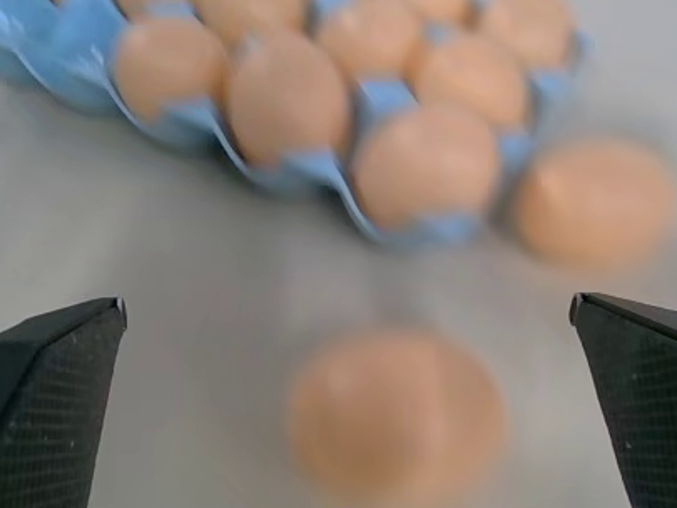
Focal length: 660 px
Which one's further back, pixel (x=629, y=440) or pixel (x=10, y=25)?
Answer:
pixel (x=10, y=25)
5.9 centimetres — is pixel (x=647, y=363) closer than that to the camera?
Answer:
no
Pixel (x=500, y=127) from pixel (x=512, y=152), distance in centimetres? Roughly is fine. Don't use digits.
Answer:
one centimetre
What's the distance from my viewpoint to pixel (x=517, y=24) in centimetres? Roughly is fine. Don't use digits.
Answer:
twenty-five centimetres
